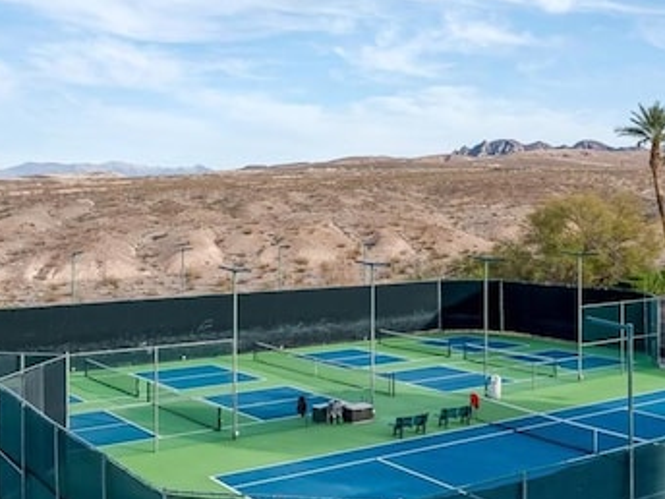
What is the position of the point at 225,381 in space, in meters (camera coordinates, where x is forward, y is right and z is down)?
(37.32, -4.09, 5.07)

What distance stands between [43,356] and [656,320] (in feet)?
80.2

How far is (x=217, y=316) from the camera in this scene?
42450mm

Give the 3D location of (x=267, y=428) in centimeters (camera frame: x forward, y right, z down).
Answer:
(2936, -194, 540)

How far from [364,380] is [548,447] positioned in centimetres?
1170

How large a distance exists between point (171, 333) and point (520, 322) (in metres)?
17.1

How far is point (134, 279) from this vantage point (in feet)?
227

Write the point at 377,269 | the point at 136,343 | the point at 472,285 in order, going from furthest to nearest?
the point at 377,269
the point at 472,285
the point at 136,343

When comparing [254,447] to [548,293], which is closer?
[254,447]

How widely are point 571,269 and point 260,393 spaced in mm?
24391

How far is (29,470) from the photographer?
1876 centimetres

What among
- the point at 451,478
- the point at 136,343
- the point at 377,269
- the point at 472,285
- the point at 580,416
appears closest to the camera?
the point at 451,478

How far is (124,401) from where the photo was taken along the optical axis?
33.8 m

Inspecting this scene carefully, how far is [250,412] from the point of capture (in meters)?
31.7

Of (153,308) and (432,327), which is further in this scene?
(432,327)

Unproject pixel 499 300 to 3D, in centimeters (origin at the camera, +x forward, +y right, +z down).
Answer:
(4761, 830, 255)

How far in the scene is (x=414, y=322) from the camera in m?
47.9

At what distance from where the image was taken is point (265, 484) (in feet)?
77.0

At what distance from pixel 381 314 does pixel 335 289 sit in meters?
2.97

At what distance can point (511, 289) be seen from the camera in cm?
4726

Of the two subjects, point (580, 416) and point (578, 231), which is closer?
point (580, 416)

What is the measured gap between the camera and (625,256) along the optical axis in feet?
174

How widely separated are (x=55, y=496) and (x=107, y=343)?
2304 centimetres
